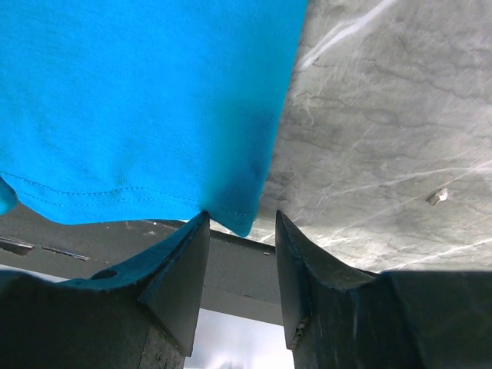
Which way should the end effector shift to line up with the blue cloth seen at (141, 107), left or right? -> Left
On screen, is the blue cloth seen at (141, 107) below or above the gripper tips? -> Above
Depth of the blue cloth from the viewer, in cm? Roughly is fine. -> 10 cm
